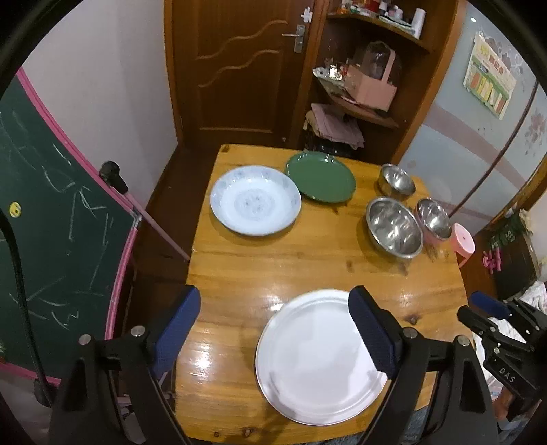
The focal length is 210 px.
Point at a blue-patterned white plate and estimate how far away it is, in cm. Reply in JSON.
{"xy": [255, 200], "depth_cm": 43.0}
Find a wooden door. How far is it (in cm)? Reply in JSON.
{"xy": [236, 68], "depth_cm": 99.1}
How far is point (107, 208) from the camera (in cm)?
41.4
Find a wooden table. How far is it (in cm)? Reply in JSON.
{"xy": [274, 267], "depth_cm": 36.5}
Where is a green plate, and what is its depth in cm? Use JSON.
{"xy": [321, 176], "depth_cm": 49.5}
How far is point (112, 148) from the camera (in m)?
0.670
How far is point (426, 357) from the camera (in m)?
0.051
